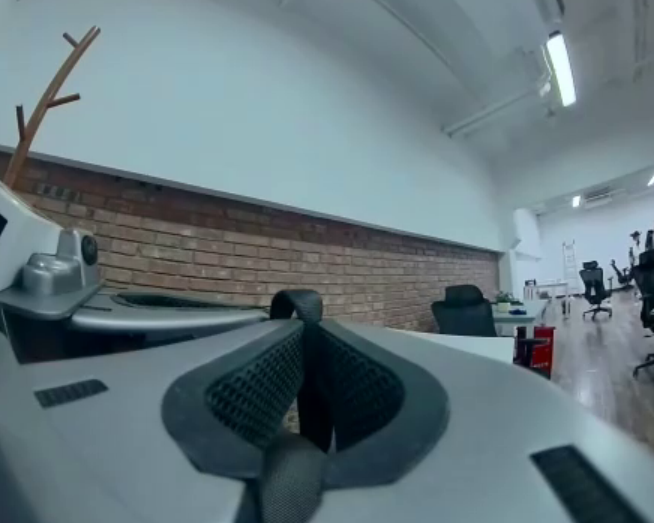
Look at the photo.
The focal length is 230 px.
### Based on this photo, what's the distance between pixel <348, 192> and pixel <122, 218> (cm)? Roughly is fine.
115 centimeters.

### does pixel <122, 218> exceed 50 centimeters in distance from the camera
Yes.

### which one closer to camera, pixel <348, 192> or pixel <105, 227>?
Pixel <105, 227>.

